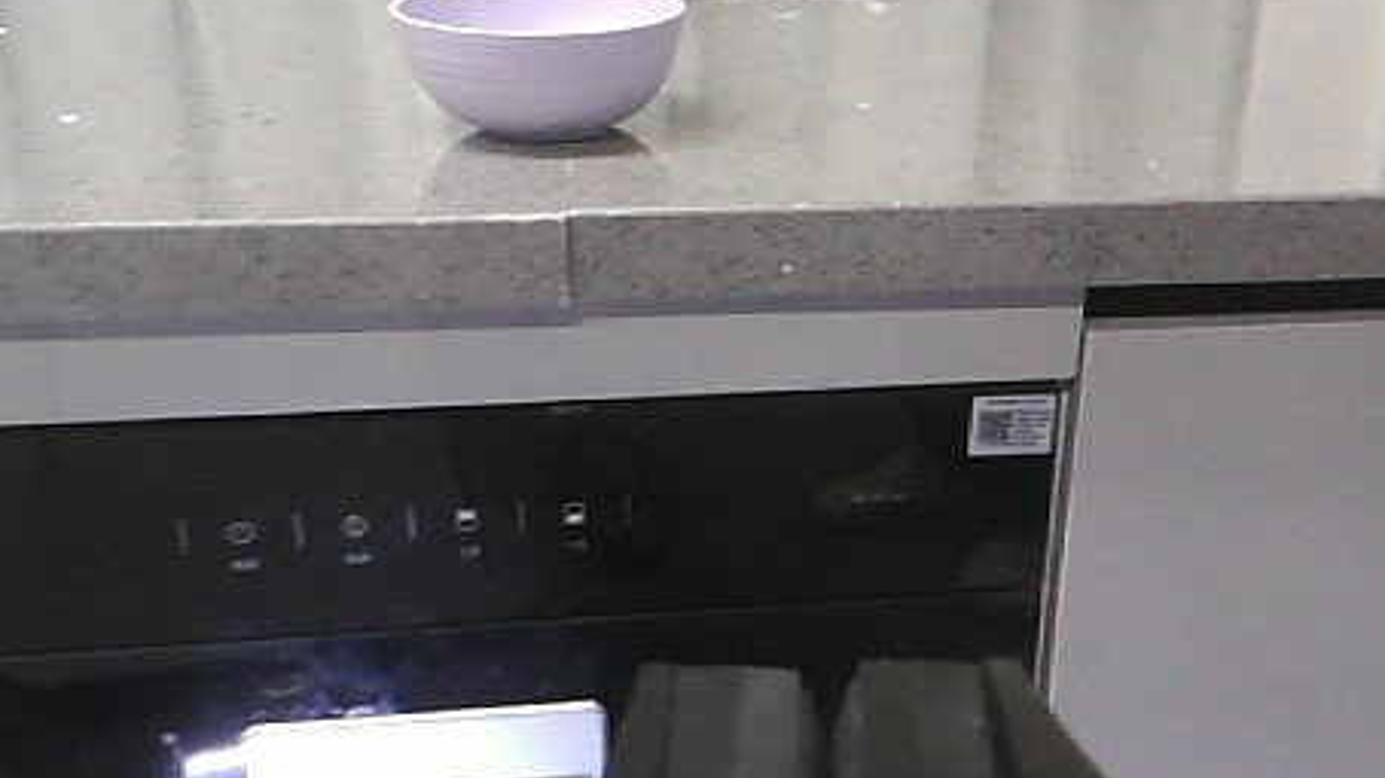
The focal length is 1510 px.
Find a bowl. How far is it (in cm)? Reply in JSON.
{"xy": [532, 56], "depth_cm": 65.3}
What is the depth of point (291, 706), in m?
0.697
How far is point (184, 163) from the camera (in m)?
0.665
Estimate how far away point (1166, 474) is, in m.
0.708
